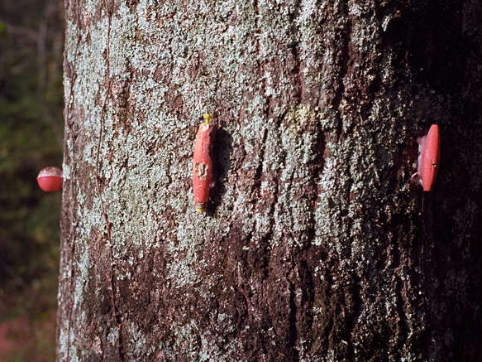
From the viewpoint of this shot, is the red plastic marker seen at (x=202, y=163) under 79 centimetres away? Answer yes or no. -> yes
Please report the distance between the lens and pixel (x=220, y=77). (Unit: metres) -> ~0.511 metres
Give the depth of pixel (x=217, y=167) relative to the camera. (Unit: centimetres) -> ~51.5 centimetres
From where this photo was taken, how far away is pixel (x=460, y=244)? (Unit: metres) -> ~0.528 metres
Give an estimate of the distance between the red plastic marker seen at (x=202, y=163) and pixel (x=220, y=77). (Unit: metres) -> ~0.077 metres
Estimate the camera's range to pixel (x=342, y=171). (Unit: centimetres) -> ~50.2 centimetres
